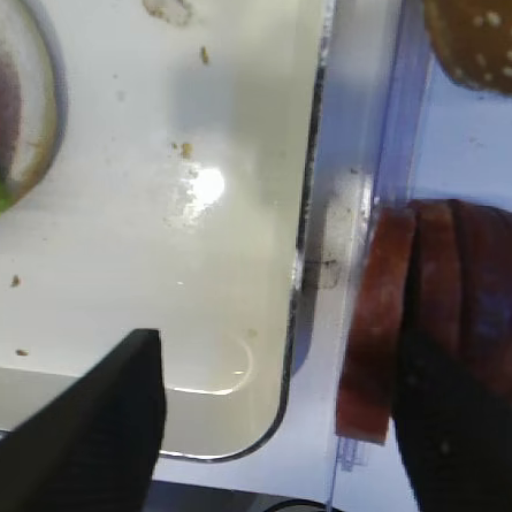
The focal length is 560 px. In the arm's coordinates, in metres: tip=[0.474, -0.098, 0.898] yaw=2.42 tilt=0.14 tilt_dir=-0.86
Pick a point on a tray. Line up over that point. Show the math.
Tray: pixel (160, 223)
Where the gripper would land: (304, 264)
Offset right in the picture ≈ -0.053 m
Offset up in the picture ≈ 0.003 m
Picture right, in the arm's axes = (cos(yaw), sin(yaw)) = (cos(2.42), sin(2.42)) = (-0.751, 0.661)
Picture up, in the arm's axes = (-sin(yaw), cos(yaw)) = (-0.661, -0.751)
Move = offset right × picture right + offset up × picture up = -0.053 × (-0.751, 0.661) + 0.003 × (-0.661, -0.751) = (0.038, -0.037) m
Target = tip + move = (0.474, -0.098) + (0.038, -0.037) = (0.512, -0.135) m
Distance to move = √(0.038² + (-0.037)²) = 0.053 m
Lined up already (within 0.02 m)? 0.053 ≥ 0.02, so no
